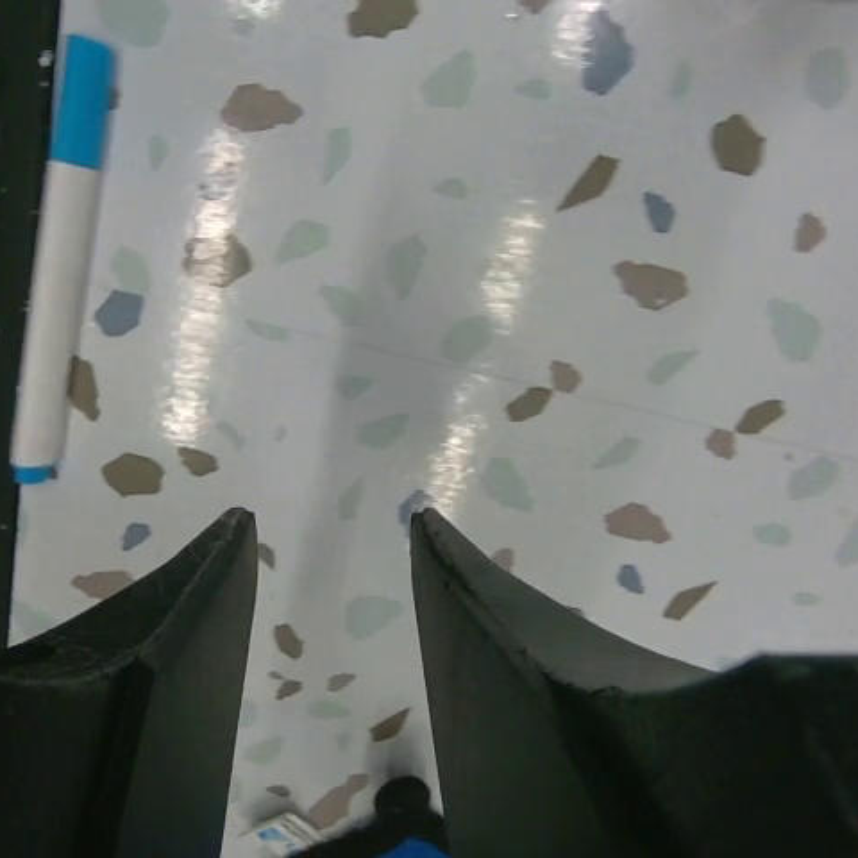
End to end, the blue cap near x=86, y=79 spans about 3.0 cm.
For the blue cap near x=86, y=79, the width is 1.2 cm.
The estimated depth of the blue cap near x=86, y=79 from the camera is 17.6 cm.
